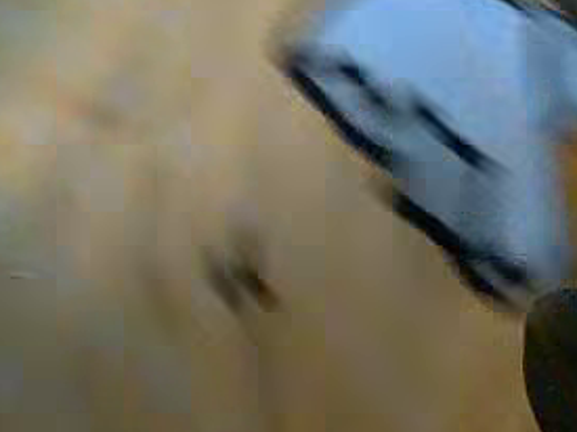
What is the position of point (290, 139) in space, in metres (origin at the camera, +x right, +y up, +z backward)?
(0.000, 0.022, -0.254)

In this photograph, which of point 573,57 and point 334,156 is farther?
point 573,57

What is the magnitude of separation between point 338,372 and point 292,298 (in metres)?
0.030

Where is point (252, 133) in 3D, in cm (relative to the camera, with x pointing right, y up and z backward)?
(-1.1, 2.4, -25.0)

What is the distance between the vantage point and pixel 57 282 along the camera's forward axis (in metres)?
0.220

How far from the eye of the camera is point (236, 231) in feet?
0.798

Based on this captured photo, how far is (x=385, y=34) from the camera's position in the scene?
27.8cm

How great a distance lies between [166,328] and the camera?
235 millimetres

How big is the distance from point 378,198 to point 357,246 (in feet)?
0.053

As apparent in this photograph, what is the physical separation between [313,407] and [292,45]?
0.112 m

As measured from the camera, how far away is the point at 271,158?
0.251 m

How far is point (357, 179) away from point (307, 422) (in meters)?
0.077

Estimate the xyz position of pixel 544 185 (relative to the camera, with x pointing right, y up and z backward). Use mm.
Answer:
(81, 10, -288)

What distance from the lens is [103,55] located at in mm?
248

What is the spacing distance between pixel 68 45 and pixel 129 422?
0.362 ft

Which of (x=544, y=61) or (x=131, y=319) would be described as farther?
(x=544, y=61)

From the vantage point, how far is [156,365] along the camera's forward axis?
235mm

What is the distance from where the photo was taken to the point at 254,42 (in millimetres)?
264

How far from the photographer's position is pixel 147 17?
0.856 ft

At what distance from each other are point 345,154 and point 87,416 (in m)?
0.107

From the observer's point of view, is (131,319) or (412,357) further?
(412,357)
